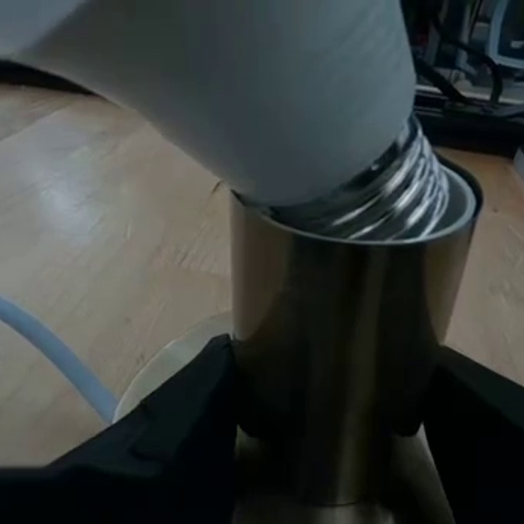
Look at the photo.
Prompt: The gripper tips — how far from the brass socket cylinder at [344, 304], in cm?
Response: 4.5

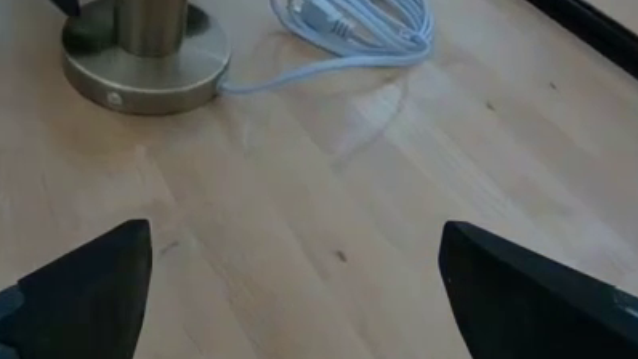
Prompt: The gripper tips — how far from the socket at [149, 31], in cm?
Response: 19.7

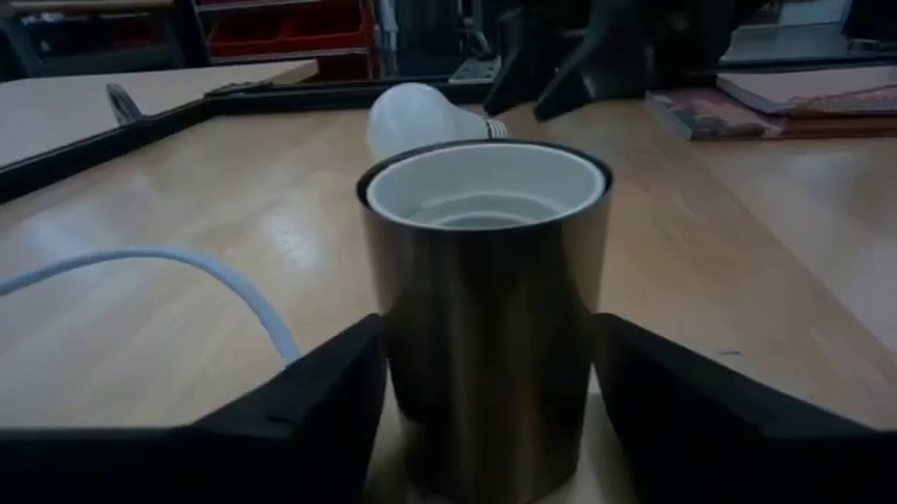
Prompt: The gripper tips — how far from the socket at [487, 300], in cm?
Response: 3.5

